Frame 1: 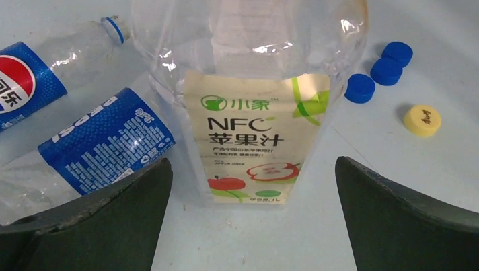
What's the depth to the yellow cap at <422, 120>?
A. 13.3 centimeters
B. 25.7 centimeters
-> B
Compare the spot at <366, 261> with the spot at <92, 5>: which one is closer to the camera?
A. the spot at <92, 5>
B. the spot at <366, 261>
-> B
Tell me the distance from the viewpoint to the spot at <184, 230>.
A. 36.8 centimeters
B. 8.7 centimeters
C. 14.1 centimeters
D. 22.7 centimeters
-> D
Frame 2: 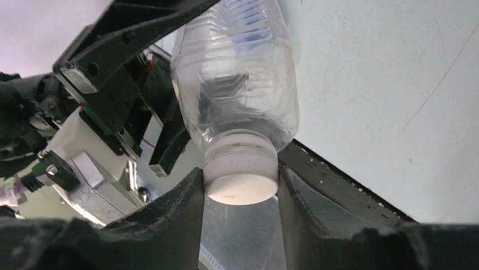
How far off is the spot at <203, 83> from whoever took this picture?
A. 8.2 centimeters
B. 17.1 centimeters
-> B
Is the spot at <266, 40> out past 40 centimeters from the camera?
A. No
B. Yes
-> A
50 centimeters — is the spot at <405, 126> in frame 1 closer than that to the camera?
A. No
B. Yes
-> B
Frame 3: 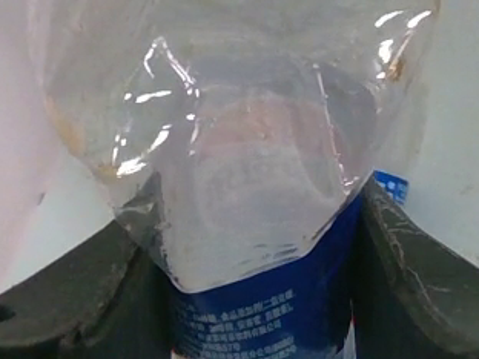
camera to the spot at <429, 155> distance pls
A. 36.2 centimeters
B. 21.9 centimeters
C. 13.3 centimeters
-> A
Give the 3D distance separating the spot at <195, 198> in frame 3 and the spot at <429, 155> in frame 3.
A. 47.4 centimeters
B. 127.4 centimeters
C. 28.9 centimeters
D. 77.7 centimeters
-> C
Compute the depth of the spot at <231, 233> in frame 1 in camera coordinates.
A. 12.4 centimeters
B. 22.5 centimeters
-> B
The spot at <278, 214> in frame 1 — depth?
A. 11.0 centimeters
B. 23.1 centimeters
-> B
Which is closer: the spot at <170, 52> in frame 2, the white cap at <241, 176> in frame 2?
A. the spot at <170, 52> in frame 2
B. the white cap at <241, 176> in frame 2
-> B
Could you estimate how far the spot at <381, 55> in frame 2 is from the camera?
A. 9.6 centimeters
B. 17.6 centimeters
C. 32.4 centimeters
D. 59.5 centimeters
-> C
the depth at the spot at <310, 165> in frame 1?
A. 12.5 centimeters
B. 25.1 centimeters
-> B
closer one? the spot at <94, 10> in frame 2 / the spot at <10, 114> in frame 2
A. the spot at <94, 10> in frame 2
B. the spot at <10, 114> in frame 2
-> B
